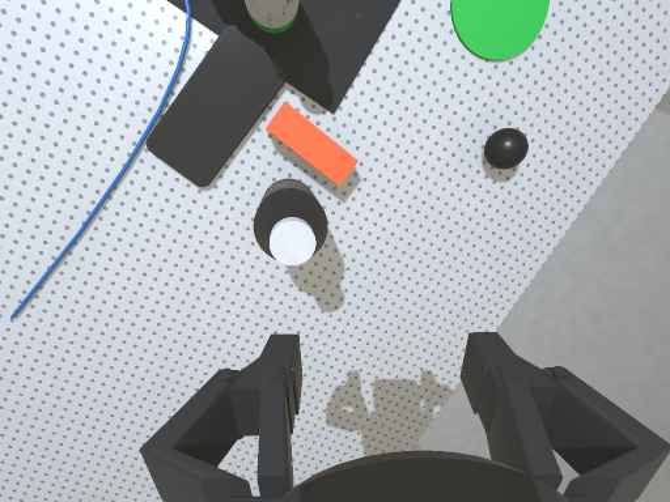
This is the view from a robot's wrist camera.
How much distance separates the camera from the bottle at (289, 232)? 230 mm
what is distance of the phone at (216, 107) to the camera 343 mm
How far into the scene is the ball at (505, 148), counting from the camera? 362 mm
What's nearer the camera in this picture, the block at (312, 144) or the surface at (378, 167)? the block at (312, 144)
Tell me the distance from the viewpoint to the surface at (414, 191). 403 mm
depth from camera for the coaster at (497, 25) 363 mm
